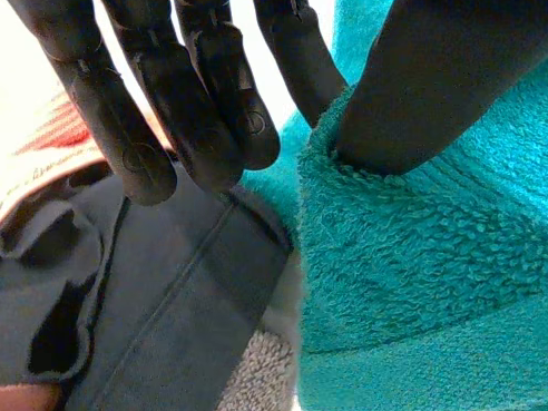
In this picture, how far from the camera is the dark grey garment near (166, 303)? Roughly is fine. approx. 0.17 metres
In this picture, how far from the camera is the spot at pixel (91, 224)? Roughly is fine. approx. 0.19 metres
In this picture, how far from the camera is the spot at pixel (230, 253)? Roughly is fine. approx. 0.19 metres
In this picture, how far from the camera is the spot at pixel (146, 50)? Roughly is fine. approx. 0.12 metres
